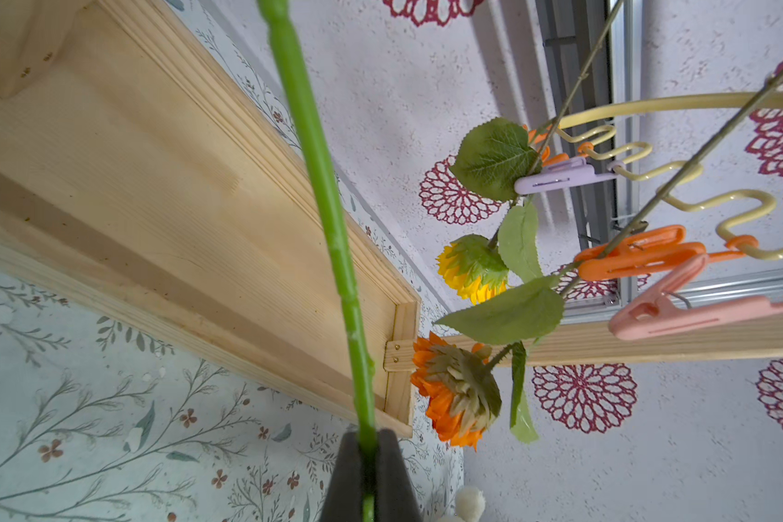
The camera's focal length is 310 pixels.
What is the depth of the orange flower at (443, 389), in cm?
24.5
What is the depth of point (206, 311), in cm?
29.8
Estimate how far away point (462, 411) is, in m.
0.228
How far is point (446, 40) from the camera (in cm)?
40.7
